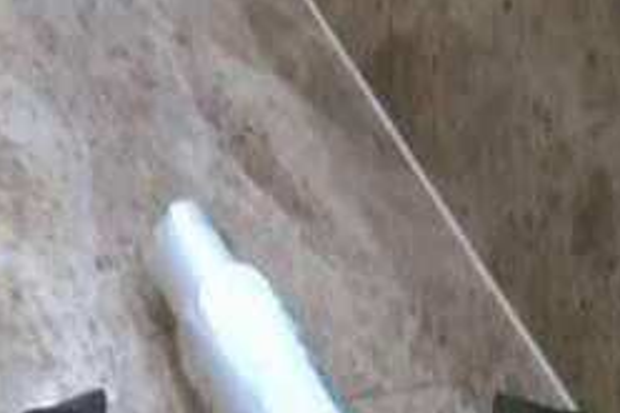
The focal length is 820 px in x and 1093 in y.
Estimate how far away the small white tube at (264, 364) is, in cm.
27.1
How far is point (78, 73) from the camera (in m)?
0.39
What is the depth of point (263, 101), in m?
0.42
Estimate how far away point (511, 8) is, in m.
0.37
